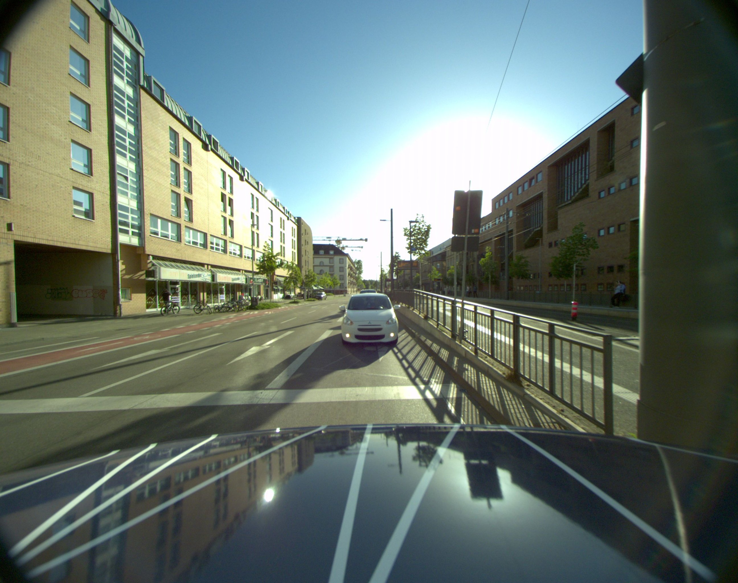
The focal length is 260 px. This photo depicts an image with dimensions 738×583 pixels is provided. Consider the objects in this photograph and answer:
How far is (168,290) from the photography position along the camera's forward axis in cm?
2342

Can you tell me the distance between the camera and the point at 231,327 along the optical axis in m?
13.2

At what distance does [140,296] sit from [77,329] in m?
8.23

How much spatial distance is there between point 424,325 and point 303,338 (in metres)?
4.40

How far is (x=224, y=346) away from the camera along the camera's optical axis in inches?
336

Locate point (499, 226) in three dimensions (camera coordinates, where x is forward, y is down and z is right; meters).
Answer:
(53.97, -14.09, 26.92)

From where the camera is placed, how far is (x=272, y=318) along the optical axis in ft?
55.9

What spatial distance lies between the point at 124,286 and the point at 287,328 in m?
16.0

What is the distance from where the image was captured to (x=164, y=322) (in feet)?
53.5

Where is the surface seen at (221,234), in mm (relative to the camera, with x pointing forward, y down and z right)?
(30385, -6952, -17451)

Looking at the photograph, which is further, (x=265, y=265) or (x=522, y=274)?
(x=522, y=274)

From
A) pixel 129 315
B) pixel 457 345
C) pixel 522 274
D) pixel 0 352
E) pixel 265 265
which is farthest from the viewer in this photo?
pixel 522 274

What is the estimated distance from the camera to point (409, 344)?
8.08m

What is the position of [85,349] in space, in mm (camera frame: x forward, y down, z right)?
(8781, 1853, -9650)

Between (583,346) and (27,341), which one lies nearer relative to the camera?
(583,346)

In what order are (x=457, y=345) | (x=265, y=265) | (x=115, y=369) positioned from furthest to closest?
(x=265, y=265)
(x=115, y=369)
(x=457, y=345)

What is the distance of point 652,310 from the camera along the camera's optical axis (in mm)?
1727

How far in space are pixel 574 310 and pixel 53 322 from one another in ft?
88.2

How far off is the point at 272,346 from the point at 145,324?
1273cm

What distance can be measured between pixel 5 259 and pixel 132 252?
7553mm

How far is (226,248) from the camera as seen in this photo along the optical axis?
31.7m

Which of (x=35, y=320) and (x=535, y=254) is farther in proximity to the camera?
(x=535, y=254)

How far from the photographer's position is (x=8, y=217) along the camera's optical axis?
12.5 m
